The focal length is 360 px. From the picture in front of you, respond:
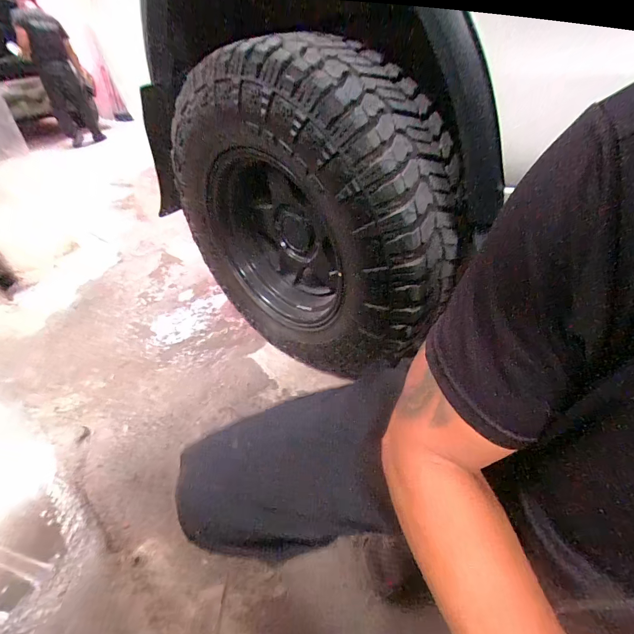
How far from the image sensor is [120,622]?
24.11 inches

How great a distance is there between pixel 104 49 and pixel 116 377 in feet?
3.297

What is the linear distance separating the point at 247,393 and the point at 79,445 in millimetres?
438

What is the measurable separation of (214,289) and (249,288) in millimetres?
422

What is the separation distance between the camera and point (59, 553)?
0.713m

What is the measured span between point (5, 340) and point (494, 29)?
5.210 feet

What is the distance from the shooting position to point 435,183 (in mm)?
630

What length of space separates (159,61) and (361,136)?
51.2 cm

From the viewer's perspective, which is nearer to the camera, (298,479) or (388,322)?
(298,479)

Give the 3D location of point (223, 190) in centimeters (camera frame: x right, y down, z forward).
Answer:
(-23.7, -31.9, 90.3)

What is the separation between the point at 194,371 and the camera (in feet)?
3.522

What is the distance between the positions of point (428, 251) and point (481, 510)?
0.466 m

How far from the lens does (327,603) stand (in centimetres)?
62.7

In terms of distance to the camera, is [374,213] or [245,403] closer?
[374,213]

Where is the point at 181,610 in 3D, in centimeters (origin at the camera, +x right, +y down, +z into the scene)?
(-23.4, 50.9, 61.9)

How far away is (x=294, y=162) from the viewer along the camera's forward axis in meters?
0.643

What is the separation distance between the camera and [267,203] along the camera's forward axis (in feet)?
3.050

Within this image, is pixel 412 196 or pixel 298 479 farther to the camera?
pixel 412 196

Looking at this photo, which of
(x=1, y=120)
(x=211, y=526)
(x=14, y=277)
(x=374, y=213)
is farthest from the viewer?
(x=14, y=277)

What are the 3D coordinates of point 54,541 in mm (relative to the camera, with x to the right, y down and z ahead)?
(-539, 462, 734)

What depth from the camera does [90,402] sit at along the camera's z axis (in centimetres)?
103.1

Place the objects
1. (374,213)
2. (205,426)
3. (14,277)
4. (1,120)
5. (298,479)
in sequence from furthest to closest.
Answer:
1. (14,277)
2. (1,120)
3. (205,426)
4. (374,213)
5. (298,479)

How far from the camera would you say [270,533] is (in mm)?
387
